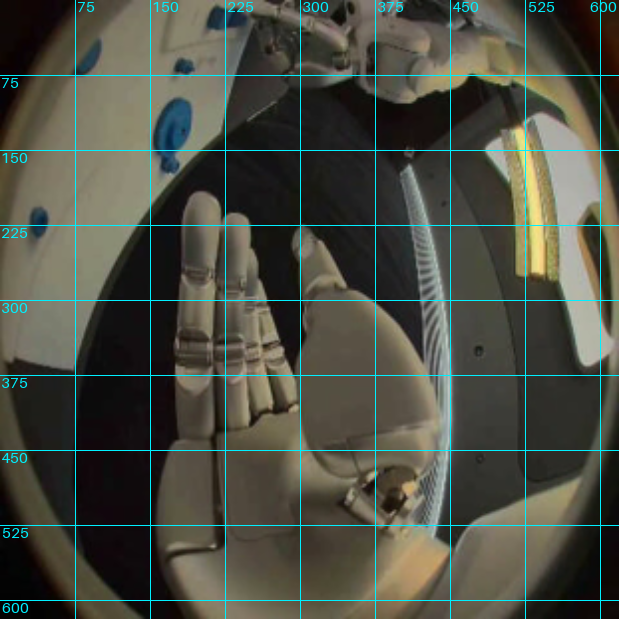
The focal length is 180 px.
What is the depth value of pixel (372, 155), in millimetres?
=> 1351
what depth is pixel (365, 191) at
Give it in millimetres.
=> 1047
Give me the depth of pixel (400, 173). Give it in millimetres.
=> 1889
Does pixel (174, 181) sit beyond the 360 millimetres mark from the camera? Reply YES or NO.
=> NO.
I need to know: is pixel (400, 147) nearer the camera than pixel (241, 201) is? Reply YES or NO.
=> NO.
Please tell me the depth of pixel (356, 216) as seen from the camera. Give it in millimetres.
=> 902
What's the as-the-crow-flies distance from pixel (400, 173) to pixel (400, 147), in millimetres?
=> 301
